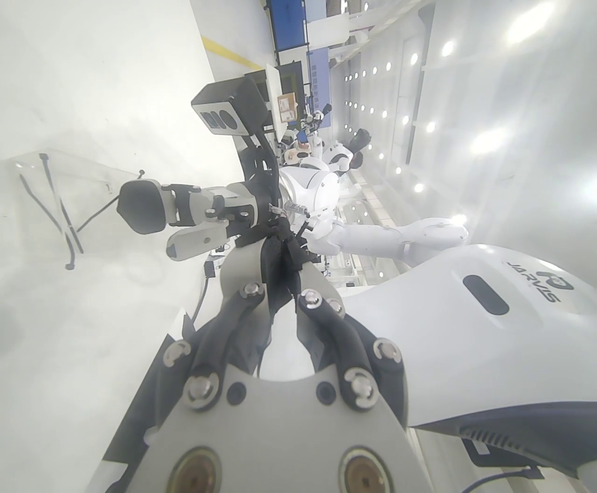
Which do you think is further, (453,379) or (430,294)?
(430,294)

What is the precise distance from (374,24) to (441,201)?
14.810 ft

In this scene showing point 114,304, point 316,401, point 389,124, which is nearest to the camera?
point 316,401

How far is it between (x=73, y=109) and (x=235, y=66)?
299.4 centimetres

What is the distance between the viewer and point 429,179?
182.93 inches

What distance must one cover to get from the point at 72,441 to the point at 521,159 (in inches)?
199.85

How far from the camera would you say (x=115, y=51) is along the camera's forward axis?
29.0 cm

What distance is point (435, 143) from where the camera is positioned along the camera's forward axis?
436.1 centimetres

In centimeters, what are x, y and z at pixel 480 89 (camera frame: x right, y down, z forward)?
(324.4, -260.5, 348.2)

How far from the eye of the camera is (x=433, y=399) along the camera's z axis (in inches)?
10.91

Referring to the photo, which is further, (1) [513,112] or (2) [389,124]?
(2) [389,124]

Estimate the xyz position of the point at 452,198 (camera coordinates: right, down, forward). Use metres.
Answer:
(3.384, -0.957, 4.261)

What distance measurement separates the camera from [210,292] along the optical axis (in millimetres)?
451

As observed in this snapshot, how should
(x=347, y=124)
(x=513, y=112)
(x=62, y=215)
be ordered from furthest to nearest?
(x=347, y=124) > (x=513, y=112) > (x=62, y=215)

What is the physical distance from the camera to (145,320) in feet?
0.970

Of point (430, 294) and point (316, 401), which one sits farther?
point (430, 294)

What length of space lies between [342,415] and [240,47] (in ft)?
12.381

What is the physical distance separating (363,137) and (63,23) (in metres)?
2.442

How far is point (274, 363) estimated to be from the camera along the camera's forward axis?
343 mm

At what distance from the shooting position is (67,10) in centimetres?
23.5

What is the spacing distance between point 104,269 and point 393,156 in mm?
6460

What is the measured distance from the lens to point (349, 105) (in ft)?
19.047

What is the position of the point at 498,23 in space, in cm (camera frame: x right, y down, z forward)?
(318.0, -332.8, 311.5)
